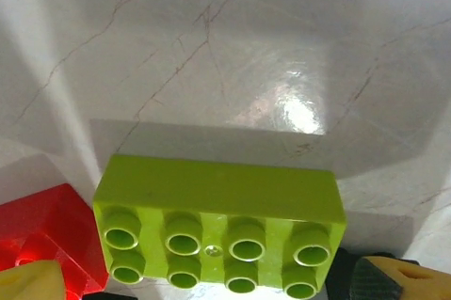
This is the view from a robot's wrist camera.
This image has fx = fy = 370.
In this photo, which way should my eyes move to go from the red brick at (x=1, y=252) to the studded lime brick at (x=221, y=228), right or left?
Right.
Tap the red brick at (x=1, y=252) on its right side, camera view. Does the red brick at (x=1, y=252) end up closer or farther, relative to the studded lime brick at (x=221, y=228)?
Farther.
